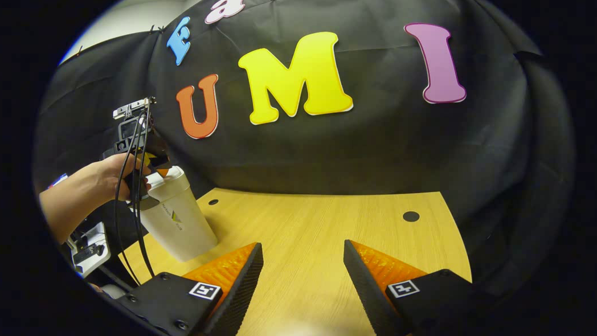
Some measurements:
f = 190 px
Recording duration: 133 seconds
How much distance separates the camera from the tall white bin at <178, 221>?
39.1 centimeters.
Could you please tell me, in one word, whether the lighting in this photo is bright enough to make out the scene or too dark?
Bright
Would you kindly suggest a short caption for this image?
Gripper facing a desk and colourful letters
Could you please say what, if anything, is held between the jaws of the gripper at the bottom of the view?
The gripper's jaws are open and aren't holding anything.
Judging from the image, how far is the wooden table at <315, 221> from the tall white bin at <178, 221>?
40.8 centimeters.
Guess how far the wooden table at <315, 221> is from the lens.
55.7 centimeters.
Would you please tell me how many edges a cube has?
12 edges
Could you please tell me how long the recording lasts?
133 seconds
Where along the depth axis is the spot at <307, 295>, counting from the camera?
30.2 centimeters.
